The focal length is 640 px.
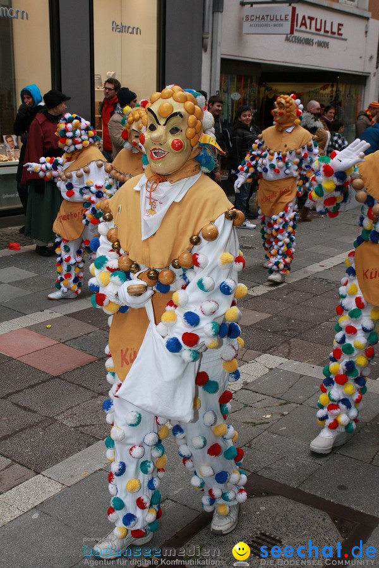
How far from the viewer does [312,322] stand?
6.28 metres

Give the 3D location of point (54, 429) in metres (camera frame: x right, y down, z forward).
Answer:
(-0.87, 0.94, 4.16)

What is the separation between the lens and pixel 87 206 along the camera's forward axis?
6.30 meters

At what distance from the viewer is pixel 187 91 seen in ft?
9.56

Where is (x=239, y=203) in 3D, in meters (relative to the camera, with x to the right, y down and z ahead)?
(0.82, -1.34, 10.66)

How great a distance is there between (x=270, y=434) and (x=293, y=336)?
194cm

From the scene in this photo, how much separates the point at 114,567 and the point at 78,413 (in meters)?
1.57

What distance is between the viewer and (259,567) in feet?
9.55

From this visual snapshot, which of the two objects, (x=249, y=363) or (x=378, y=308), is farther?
(x=249, y=363)

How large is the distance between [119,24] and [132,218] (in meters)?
9.47

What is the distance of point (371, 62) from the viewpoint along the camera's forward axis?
18.1 meters

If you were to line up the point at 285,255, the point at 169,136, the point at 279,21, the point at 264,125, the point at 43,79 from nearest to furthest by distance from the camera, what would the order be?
the point at 169,136 < the point at 285,255 < the point at 43,79 < the point at 279,21 < the point at 264,125

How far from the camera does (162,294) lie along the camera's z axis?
2.80m

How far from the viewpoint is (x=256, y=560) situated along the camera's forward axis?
116 inches

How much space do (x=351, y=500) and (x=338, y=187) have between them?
1691mm

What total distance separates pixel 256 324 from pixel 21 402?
2524 mm

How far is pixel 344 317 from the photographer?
3.74m

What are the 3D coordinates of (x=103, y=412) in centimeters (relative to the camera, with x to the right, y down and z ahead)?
(-59, 87, 437)

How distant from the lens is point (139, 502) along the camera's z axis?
288cm

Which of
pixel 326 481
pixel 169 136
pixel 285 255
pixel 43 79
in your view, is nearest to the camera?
pixel 169 136

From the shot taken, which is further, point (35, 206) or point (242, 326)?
point (35, 206)

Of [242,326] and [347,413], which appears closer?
[347,413]

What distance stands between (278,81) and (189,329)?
14538 millimetres
